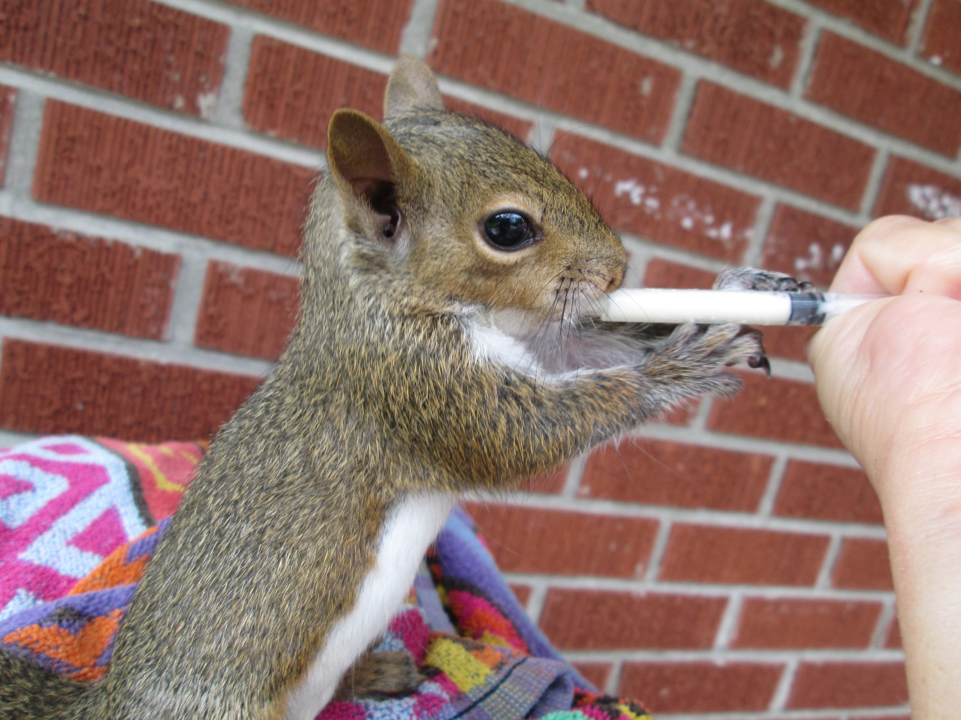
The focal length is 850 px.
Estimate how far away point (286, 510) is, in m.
0.378
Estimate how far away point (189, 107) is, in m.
0.485
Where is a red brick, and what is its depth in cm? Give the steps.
Pixel: (169, 179)
Opposite edges: (40, 146), (302, 213)
Span in pixels = sqrt((302 - 40)^2 + (213 - 146)^2) = 270 px
Actual span ≈ 15.5 cm
Depth = focal length * actual span / span in pixels = 850 * 15.5 / 270 = 48.8 cm
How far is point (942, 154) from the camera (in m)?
0.642
